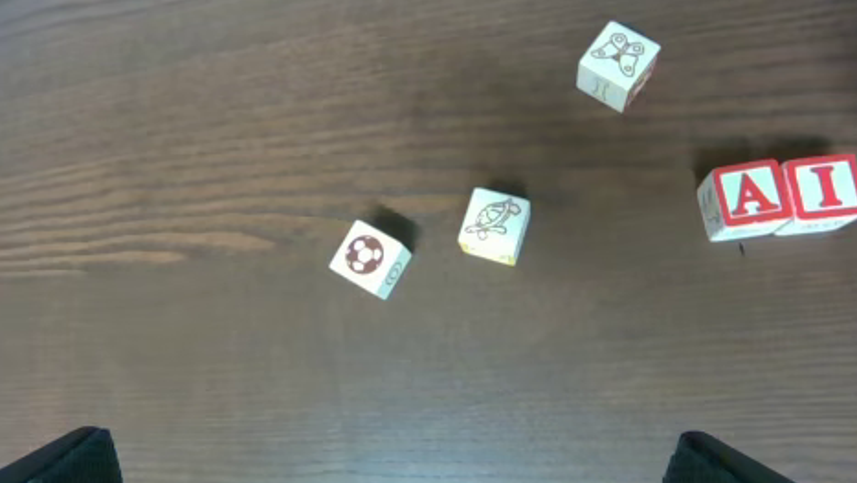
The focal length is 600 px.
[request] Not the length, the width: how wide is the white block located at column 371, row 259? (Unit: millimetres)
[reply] 36 millimeters
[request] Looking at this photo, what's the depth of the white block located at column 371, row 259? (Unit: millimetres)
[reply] 315 millimeters
